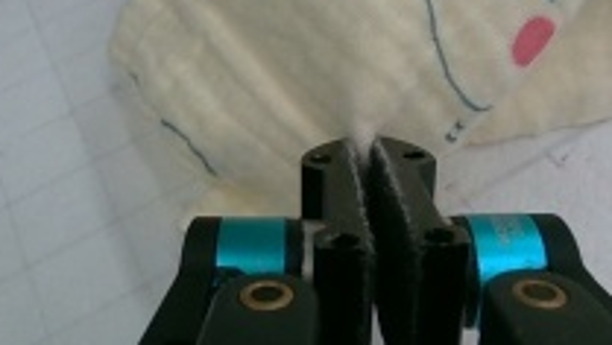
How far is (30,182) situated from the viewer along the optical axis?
16.2 cm

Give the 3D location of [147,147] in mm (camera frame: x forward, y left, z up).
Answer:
(164, 41, 6)

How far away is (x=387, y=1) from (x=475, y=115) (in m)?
0.03

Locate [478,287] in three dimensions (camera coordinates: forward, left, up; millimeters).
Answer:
(75, -20, -14)

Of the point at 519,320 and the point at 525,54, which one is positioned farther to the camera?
the point at 525,54

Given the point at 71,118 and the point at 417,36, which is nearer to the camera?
the point at 417,36

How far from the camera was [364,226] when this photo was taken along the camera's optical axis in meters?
0.08

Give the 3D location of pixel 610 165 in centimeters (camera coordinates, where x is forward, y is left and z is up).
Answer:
(14.6, -6.9, 0.2)

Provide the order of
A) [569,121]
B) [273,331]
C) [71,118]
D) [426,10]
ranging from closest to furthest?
[273,331]
[426,10]
[569,121]
[71,118]

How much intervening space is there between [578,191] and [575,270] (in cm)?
7.6

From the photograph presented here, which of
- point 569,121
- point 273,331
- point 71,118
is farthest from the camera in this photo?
point 71,118

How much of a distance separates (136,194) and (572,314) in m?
0.12

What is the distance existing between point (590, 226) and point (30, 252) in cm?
12.8

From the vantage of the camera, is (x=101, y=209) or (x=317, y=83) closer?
(x=317, y=83)

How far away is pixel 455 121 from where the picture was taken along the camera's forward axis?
0.12 meters

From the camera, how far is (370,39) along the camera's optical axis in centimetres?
10.4

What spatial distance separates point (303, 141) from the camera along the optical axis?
0.12 meters

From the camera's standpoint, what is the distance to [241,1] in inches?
4.57

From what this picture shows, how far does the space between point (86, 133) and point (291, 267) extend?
0.11 metres

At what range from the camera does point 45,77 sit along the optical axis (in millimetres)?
182

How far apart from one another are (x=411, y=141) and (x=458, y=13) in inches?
0.97

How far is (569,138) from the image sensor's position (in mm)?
149

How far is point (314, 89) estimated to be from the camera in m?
0.11
